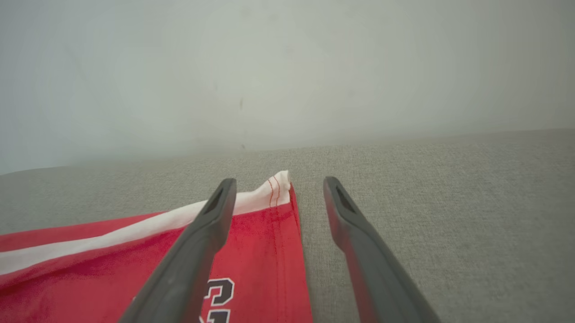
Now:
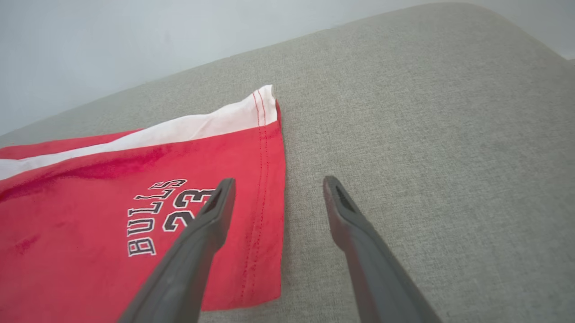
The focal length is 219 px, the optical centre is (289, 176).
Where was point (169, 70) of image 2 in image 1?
[241, 125]
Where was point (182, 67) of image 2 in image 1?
[256, 124]
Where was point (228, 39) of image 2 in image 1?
[319, 106]
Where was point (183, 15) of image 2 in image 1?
[276, 73]
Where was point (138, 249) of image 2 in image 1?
out of view
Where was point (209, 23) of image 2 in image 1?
[303, 86]
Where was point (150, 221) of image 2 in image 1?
out of view
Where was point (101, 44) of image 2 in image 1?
[175, 86]
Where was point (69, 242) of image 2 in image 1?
out of view
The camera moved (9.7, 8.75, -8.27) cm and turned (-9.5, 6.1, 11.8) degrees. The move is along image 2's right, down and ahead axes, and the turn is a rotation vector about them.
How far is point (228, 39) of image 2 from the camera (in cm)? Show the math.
In image 1: (319, 106)
Lens distortion: small
With the camera's turn undone = (319, 106) rotated by (9.5, -6.1, -11.8) degrees = (277, 61)
Parallax in x = 277 - 228 = 49 px
Pixels from centre = 277 - 289 = -12 px
Depth = (focal length * move right - pixels from centre * move ahead) / parallax = (219 * 9.7 - (-12) * (-8.27)) / 49 = (2124.3 - 99.24) / 49 = 2025.06 / 49 = 41.3 cm
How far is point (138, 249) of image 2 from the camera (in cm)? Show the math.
In image 1: out of view, so can't triangulate
Depth by eye: about 16.3 cm
